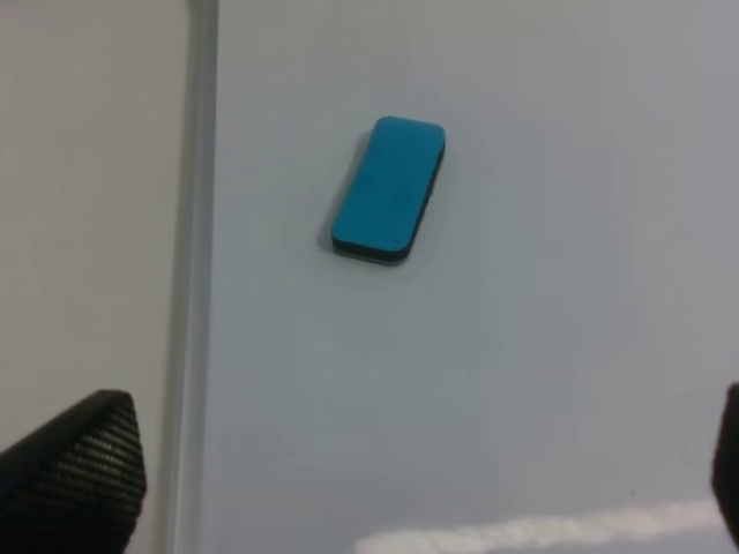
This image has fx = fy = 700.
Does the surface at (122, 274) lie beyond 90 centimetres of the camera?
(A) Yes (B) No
B
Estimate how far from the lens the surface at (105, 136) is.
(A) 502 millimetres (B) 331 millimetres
A
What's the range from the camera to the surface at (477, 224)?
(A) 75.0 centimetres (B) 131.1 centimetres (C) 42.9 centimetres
C
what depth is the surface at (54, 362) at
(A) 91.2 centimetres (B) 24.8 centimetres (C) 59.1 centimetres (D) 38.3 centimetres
D
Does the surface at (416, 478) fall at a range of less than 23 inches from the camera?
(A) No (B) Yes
B
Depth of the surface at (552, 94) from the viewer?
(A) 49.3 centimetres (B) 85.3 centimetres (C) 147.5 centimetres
A
